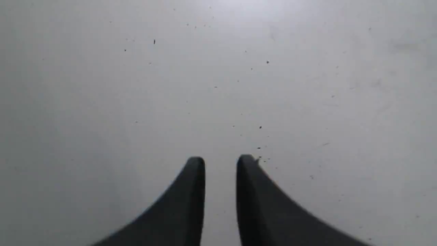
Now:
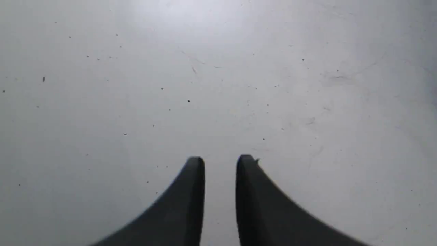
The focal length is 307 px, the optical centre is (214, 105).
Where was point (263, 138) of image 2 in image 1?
[331, 97]
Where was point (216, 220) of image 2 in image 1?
[289, 162]
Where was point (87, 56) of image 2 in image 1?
[186, 26]
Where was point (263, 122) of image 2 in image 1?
[331, 83]
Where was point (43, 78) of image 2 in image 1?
[153, 43]
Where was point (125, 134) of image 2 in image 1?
[214, 88]
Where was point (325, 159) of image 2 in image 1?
[388, 116]
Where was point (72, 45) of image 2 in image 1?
[175, 17]
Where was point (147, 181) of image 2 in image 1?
[232, 127]
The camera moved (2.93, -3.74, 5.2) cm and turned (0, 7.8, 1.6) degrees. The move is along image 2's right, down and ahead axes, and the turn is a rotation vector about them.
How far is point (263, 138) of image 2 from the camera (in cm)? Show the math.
In image 1: (331, 97)
Lens distortion: small
Corrected for the turn = (331, 97) rotated by (0, -7.8, -1.6) degrees = (285, 95)
Parallax in y = 95 - 138 = -43 px
Pixels from centre = 95 - 105 = -10 px
Depth = (focal length × move down - pixels from centre × move ahead) / parallax = (307 × (-3.74) - (-10) × 5.2) / (-43) = (-1148.18 - (-52)) / (-43) = -1096.18 / (-43) = 25.5 cm
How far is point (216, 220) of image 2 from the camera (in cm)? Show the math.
In image 1: (289, 162)
Lens distortion: small
Corrected for the turn = (289, 162) rotated by (0, -7.8, -1.6) degrees = (247, 159)
Parallax in y = 159 - 220 = -61 px
Pixels from centre = 159 - 105 = 54 px
Depth = (focal length × move down - pixels from centre × move ahead) / parallax = (307 × (-3.74) - 54 × 5.2) / (-61) = (-1148.18 - 280.8) / (-61) = -1428.98 / (-61) = 23.4 cm
